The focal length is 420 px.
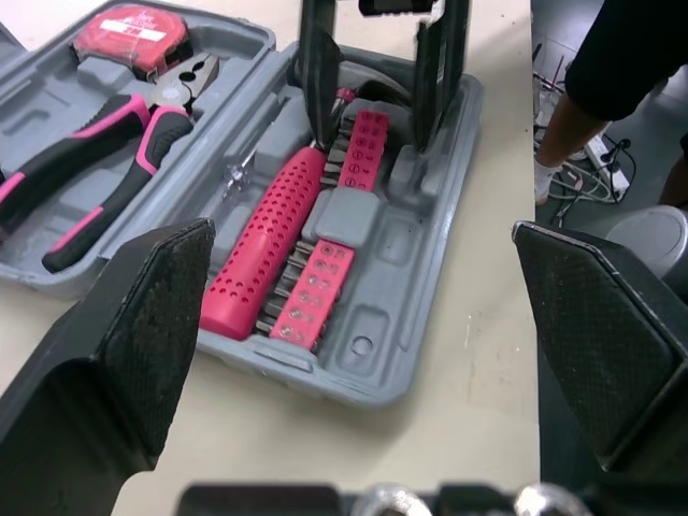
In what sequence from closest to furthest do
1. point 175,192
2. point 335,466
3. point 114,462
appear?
point 114,462
point 335,466
point 175,192

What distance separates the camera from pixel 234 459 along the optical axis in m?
0.141

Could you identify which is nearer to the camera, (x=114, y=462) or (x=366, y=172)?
(x=114, y=462)

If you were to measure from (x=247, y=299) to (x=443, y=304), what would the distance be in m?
0.083

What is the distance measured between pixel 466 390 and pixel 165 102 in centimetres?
20.4

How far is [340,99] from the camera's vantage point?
22.7 centimetres

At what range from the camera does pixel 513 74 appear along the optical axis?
299mm

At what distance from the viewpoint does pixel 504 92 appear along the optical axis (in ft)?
0.934

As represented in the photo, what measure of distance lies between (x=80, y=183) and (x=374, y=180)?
144 millimetres

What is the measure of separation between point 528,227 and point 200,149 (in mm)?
167

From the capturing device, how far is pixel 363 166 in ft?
0.660

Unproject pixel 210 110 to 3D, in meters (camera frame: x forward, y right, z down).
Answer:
(0.222, -0.071, -0.077)

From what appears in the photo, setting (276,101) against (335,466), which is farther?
(276,101)

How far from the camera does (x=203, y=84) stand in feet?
0.776

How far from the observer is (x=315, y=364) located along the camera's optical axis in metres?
0.144

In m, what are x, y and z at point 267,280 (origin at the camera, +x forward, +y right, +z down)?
(0.167, -0.030, 0.009)

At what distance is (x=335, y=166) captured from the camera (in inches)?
8.05

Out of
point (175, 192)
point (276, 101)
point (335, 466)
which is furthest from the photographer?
point (276, 101)

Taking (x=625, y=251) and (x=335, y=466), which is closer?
(x=625, y=251)

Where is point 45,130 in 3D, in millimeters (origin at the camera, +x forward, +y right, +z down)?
(233, -166, -70)

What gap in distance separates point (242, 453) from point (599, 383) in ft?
0.381

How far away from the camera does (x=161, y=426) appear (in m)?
0.070

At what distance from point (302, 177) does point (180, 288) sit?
12.4 cm
